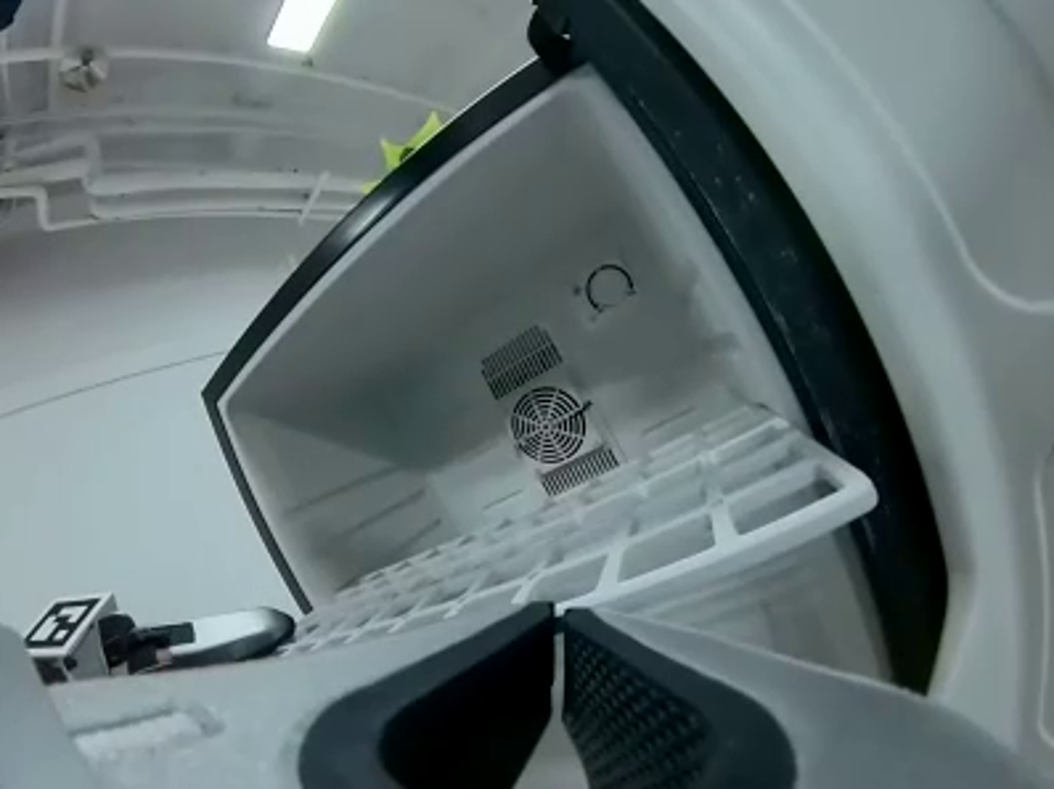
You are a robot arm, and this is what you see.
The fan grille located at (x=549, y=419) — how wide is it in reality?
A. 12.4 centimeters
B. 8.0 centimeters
B
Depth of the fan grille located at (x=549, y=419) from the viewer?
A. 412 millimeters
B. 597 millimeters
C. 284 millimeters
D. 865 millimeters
A
